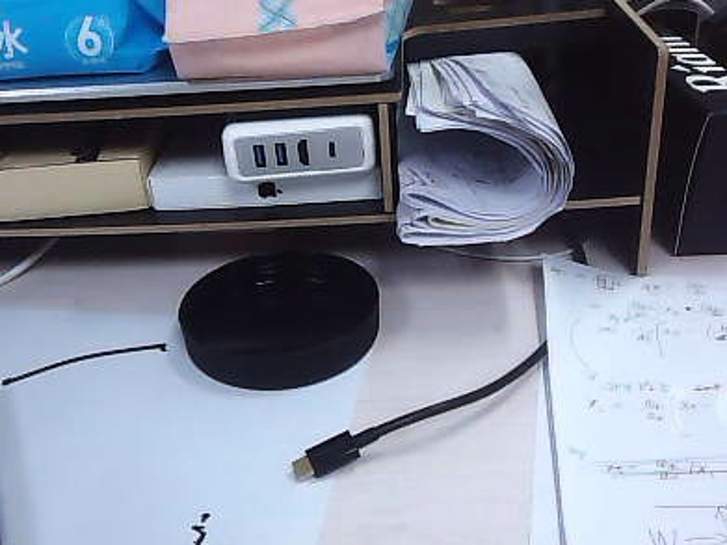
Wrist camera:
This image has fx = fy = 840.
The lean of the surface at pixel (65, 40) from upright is 7°.
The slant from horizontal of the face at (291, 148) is 83°.
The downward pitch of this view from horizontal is 31°.
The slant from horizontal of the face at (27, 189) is 89°.
